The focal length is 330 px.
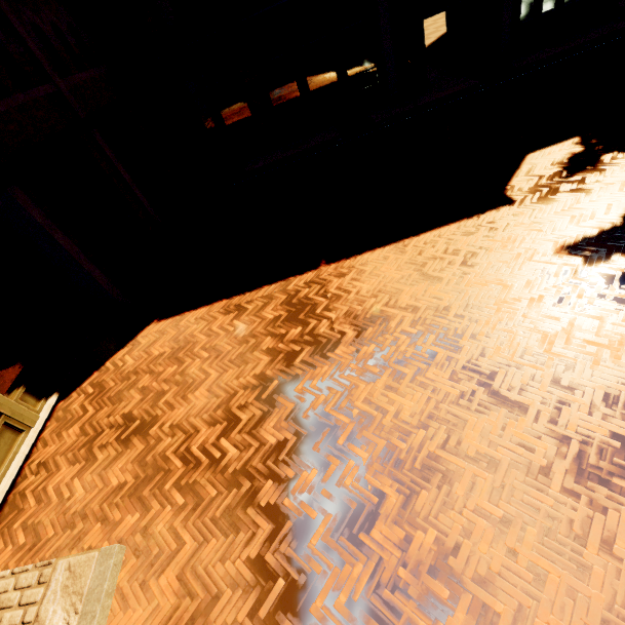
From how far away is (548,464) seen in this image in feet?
10.7

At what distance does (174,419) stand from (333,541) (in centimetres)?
314

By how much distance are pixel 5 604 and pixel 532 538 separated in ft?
19.5

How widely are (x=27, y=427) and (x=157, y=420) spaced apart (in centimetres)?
257

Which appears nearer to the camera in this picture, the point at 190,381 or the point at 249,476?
the point at 249,476

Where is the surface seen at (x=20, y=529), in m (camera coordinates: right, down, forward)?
(-4.23, 3.14, 4.78)

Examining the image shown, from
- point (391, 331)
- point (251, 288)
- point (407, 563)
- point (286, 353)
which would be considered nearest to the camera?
point (407, 563)

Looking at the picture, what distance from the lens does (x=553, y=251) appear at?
17.1ft

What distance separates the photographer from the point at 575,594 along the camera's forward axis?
2605 mm

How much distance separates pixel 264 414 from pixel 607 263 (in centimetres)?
547

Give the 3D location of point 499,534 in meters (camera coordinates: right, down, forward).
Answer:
(1.76, 2.09, 3.02)

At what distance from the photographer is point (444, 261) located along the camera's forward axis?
585 cm

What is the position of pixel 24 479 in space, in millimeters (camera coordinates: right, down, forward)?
(-4730, 2754, 5425)

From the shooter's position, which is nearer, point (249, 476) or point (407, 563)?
point (407, 563)

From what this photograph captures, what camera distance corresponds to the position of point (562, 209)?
5801 mm

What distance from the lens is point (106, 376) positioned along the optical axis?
6665mm

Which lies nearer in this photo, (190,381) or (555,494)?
(555,494)

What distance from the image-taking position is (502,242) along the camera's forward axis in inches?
225

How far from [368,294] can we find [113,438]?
494 cm

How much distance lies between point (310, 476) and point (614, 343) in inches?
158

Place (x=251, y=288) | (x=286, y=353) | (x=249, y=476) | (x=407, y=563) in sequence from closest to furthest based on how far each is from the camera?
(x=407, y=563)
(x=249, y=476)
(x=286, y=353)
(x=251, y=288)

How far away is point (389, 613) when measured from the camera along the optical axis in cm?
289

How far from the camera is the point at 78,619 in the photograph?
11.6 ft
